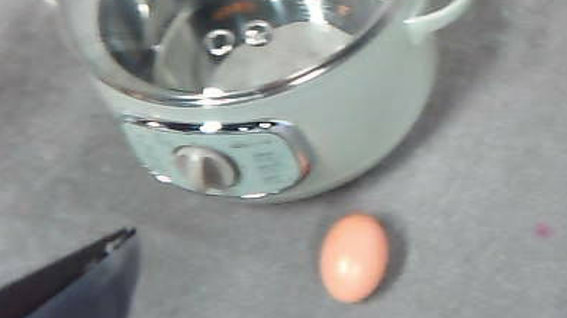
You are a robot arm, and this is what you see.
<question>If each were laid down on its own shelf, which would need the longer shelf, the knob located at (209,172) or the pot located at (250,23)?</question>
<answer>The pot.</answer>
<question>After a horizontal flip of the picture, which one should I tell a viewer is the rightmost, the egg located at (354,253) or the knob?</question>
<answer>The knob.</answer>
<question>If the ratio of the length of the pot located at (250,23) to the length of the egg located at (354,253) were reported as greater than 1, would that be an error?</question>
<answer>No.</answer>
<question>Should I tell a person facing the camera to turn to their left from the knob to find the egg located at (354,253)?</question>
<answer>Yes.</answer>
<question>Zoomed in at the bottom of this image and scrolling up, which of the egg located at (354,253) or the knob comes into view first?</question>
<answer>The egg.</answer>
